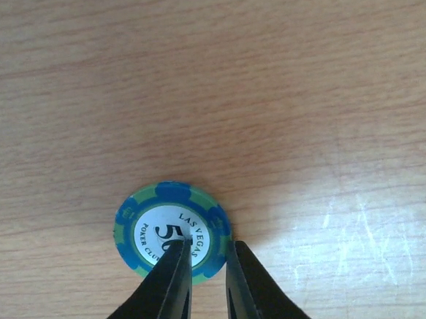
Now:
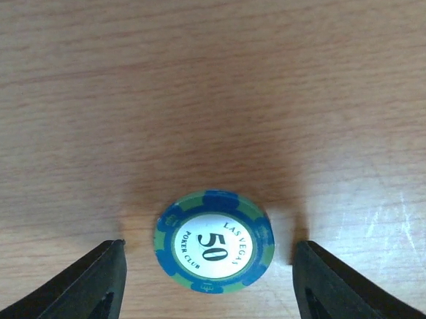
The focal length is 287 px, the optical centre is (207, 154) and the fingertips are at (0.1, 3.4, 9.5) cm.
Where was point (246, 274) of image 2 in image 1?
[207, 265]
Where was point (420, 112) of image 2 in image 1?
[363, 99]
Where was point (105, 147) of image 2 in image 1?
[62, 142]
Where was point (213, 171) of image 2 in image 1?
[165, 162]
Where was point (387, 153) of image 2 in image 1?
[335, 141]
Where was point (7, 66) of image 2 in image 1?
out of view
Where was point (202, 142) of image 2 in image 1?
[152, 135]
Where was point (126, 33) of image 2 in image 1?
[72, 31]
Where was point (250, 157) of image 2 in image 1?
[199, 148]
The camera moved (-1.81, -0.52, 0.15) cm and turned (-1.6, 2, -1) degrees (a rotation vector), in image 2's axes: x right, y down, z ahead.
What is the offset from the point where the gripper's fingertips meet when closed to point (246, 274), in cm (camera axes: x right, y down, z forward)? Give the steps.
In image 1: (207, 265)
Lens distortion: small
Corrected for the turn = (207, 265) rotated by (1.6, -2, 1) degrees = (195, 256)
Parallax in x = 195 - 246 = -51 px
Pixels from centre = 195 - 207 = -12 px
Depth = (focal length * move right - pixels from centre * move ahead) / parallax = (287 * (-1.81) - (-12) * 0.15) / (-51) = (-519.47 - (-1.8)) / (-51) = -517.67 / (-51) = 10.2 cm
Right of the camera = (x - centre x) * depth / focal length = (246 - 207) * 10.2 / 287 = 1.4 cm
Down from the camera = (y - centre y) * depth / focal length = (274 - 154) * 10.2 / 287 = 4.3 cm
From the fingertips = (right, down, depth) - fingertips = (1.4, 4.3, 10.2) - (0.1, 3.4, 9.5) = (1.3, 0.9, 0.7) cm
Between the fingers? yes
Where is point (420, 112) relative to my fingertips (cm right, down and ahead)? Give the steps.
In image 1: (363, 99)
Lens distortion: small
Corrected for the turn = (363, 99) rotated by (1.6, -2, 1) degrees = (352, 94)
Parallax in x = 352 - 420 = -68 px
Pixels from centre = 352 - 207 = 145 px
Depth = (focal length * move right - pixels from centre * move ahead) / parallax = (287 * (-1.81) - 145 * 0.15) / (-68) = (-519.47 - 21.75) / (-68) = -541.22 / (-68) = 8.0 cm
Right of the camera = (x - centre x) * depth / focal length = (420 - 207) * 8.0 / 287 = 5.9 cm
Down from the camera = (y - centre y) * depth / focal length = (112 - 154) * 8.0 / 287 = -1.2 cm
From the fingertips = (right, down, depth) - fingertips = (5.9, -1.2, 8.0) - (0.1, 3.4, 9.5) = (5.8, -4.6, -1.5) cm
Between the fingers? no
